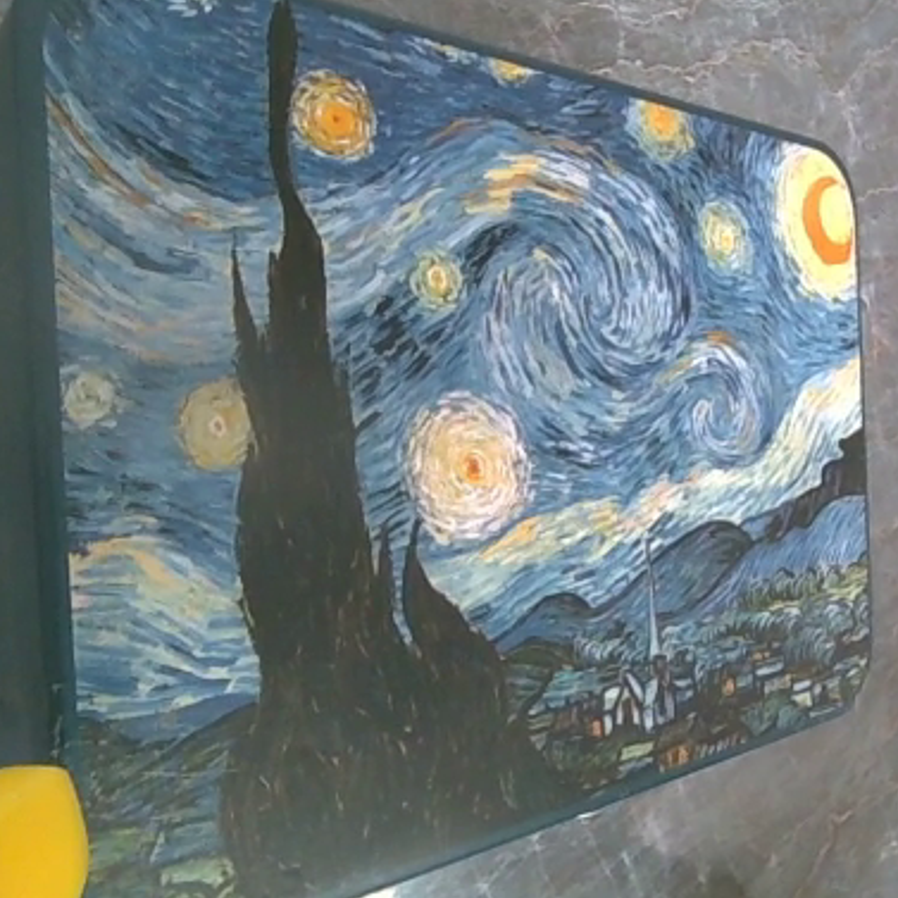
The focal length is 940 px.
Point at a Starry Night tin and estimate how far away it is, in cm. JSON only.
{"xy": [472, 441], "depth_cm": 14.8}
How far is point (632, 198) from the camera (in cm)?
17.0
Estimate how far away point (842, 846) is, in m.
0.339
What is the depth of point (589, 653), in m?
0.163
